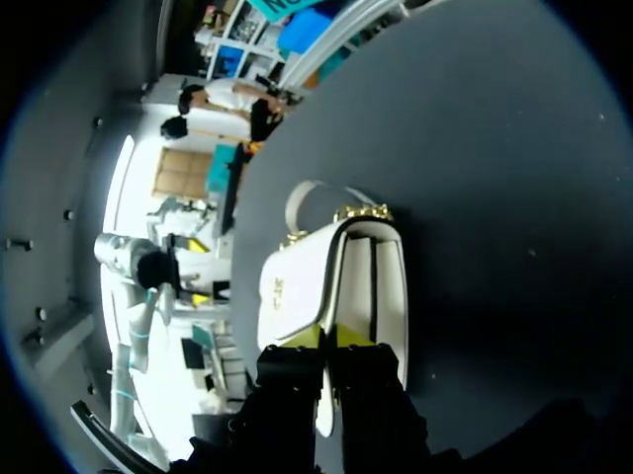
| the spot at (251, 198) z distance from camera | 601 millimeters |
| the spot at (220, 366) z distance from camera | 1430 millimeters |
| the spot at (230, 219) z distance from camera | 1341 millimeters |
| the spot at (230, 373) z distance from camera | 1524 millimeters |
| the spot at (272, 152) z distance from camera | 491 millimeters |
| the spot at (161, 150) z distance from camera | 2268 millimeters |
